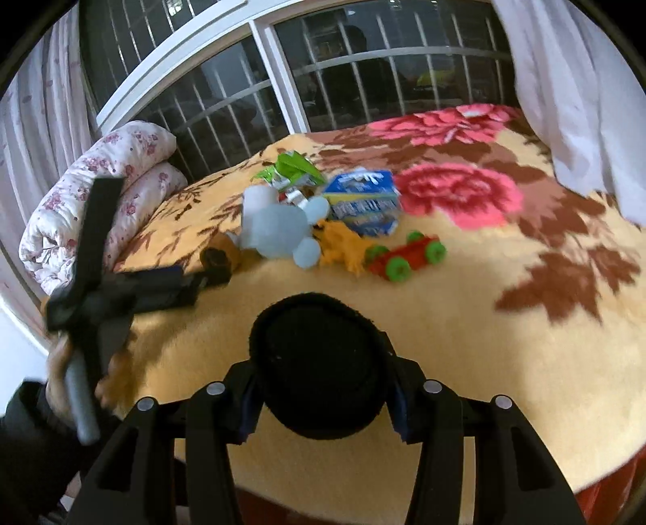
<question>Point 136,289 — depth?</question>
<answer>4.9 inches</answer>
<question>does point 471,187 sit further than 20 inches away from the lens
True or false?</question>
<answer>false</answer>
<question>Which of these two is further from the camera: point 144,425, point 443,83?</question>
<answer>point 443,83</answer>
